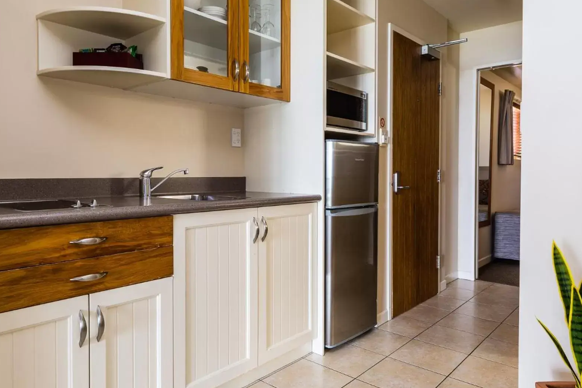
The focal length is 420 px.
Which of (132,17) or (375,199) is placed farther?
(375,199)

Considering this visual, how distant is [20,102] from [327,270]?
171 centimetres

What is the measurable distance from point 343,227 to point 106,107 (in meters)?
1.42

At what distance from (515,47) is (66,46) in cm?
366

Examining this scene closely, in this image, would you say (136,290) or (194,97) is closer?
(136,290)

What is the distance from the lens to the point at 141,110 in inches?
84.1

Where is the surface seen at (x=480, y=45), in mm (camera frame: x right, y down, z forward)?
(1805, -1420, 3977)

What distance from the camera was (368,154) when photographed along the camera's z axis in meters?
2.57

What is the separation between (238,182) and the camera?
2639 mm

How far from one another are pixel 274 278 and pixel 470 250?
8.89 ft

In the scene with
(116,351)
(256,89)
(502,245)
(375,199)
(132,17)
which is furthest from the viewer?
(502,245)

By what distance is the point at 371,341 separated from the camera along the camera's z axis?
256 centimetres

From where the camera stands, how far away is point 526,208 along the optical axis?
1.59 metres

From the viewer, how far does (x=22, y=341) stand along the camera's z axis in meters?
1.20

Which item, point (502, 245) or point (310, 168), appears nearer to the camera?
point (310, 168)

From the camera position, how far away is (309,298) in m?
2.32

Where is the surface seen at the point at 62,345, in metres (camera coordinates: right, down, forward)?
(-0.72, 0.47, 1.29)

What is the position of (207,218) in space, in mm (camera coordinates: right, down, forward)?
(-348, 103, 1729)

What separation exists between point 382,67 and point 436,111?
0.98m

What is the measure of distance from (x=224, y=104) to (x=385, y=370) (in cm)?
175

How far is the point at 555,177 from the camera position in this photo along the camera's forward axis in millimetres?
1513

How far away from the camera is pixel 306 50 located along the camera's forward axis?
2363 mm

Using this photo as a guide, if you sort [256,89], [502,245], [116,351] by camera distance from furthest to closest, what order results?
[502,245] → [256,89] → [116,351]
